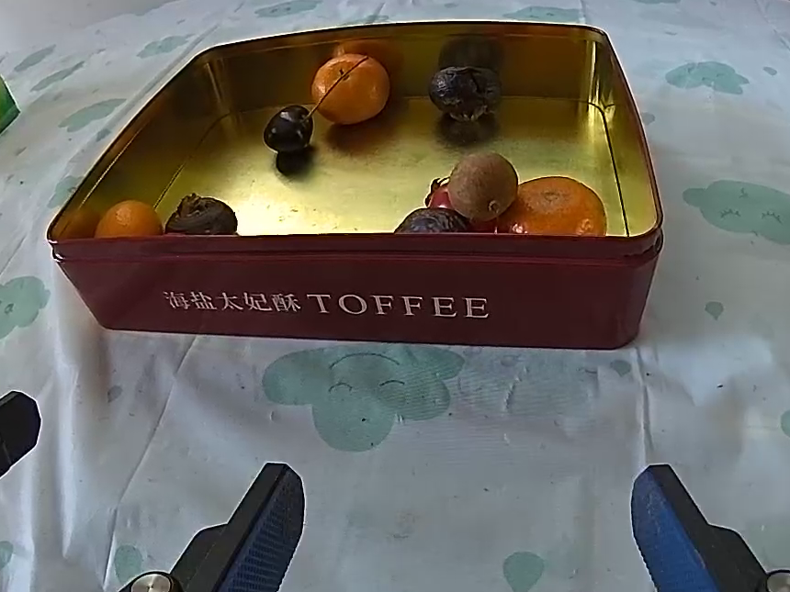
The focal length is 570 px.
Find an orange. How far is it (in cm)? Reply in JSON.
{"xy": [553, 206], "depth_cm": 19.8}
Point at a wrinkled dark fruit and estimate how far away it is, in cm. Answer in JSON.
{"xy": [201, 214], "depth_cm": 22.5}
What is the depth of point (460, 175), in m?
0.192
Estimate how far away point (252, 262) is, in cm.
17.5
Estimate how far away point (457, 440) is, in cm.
17.7
